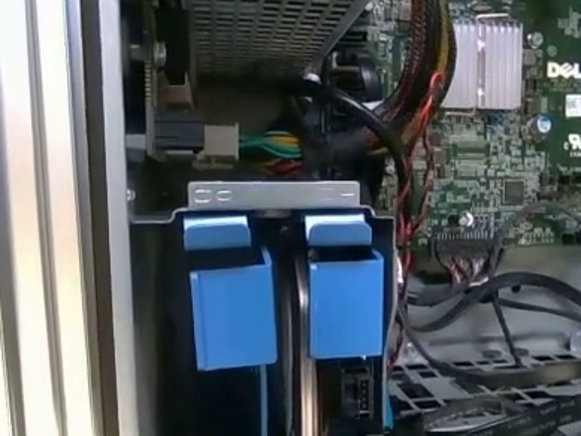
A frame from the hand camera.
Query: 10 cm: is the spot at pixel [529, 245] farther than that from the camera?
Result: yes
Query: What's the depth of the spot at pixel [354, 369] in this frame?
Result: 16.2 cm
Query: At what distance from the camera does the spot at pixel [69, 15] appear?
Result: 28.9 cm
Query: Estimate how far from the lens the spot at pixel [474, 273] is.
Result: 30.1 cm
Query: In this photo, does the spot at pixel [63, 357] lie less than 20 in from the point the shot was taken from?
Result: yes
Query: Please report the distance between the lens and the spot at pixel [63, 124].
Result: 28.8 cm
